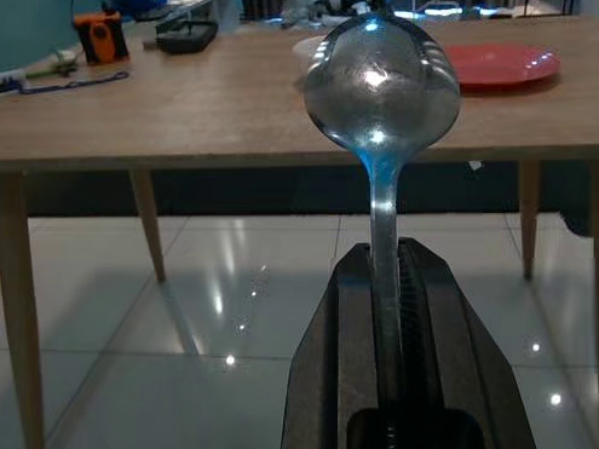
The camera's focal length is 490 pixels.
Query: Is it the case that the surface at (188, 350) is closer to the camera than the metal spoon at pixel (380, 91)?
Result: no
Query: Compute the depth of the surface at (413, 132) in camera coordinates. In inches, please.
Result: 4.6 inches
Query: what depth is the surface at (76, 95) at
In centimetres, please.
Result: 80.8 centimetres
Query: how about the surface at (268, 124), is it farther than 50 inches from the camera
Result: no
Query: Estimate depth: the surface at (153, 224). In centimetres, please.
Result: 130.9 centimetres
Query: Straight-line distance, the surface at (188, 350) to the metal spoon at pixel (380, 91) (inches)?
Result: 47.9 inches
